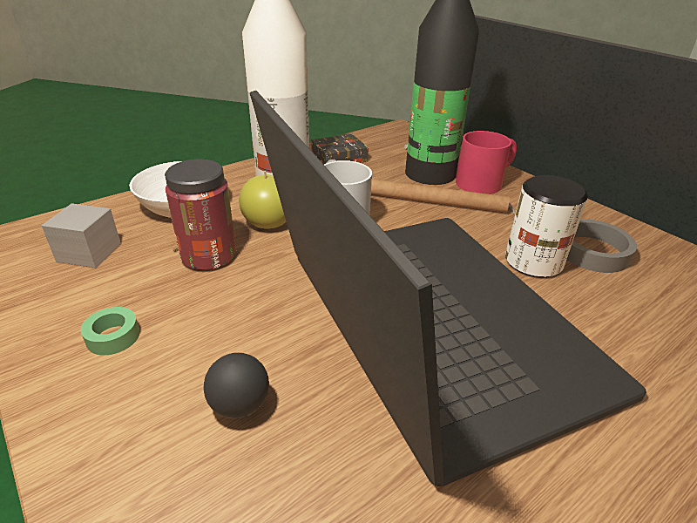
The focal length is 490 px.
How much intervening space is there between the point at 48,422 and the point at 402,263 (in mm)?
366

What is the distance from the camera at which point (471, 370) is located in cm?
47.8

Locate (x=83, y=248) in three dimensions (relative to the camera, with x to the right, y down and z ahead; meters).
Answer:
(-0.324, -0.015, 0.603)

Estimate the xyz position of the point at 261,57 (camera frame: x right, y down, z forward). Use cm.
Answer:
(-11.6, -27.3, 66.1)

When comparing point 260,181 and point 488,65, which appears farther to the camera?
point 488,65

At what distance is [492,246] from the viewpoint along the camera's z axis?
2.229 ft

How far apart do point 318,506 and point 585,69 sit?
0.852 meters

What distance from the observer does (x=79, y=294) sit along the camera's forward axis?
1.894 ft

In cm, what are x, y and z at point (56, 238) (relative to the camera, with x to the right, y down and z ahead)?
(-35.6, -2.8, 60.2)

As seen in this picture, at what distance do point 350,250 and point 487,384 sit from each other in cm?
20.9

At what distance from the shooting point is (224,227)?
23.50 inches

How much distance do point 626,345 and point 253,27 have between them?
0.594 meters

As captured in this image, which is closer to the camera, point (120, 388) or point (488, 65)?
point (120, 388)

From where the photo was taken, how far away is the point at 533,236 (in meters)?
0.592

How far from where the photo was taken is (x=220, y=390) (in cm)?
41.0

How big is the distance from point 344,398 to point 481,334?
16.3cm

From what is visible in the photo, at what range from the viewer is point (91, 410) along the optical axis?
446 millimetres

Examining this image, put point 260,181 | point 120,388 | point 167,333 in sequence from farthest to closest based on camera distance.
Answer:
point 260,181 > point 167,333 > point 120,388

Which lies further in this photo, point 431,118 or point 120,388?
point 431,118

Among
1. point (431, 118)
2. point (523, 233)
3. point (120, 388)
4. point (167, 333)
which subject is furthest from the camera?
point (431, 118)

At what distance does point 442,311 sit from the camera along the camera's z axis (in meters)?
0.547

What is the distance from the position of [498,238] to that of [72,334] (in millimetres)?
544

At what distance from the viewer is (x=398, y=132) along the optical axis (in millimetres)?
1019
